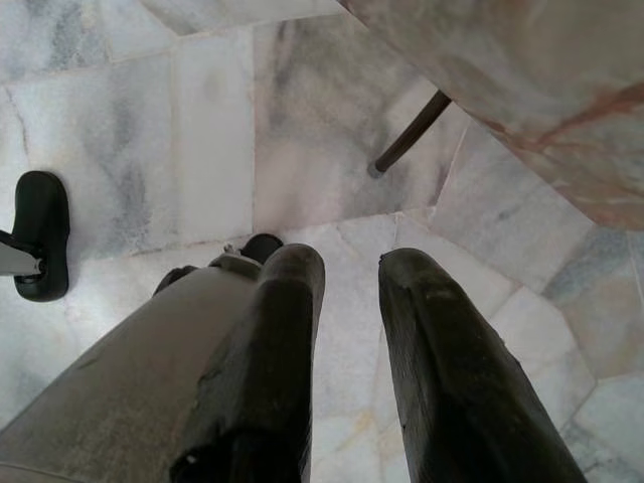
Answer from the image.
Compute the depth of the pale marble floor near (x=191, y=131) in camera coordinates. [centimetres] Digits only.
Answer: 61.6
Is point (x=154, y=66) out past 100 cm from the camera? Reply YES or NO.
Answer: NO
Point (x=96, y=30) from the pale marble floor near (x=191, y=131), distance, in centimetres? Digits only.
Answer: 19.7
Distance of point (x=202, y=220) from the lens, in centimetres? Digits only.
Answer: 63.2
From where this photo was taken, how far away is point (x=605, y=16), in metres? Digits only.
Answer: 0.217
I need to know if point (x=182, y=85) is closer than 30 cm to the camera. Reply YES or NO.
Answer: NO
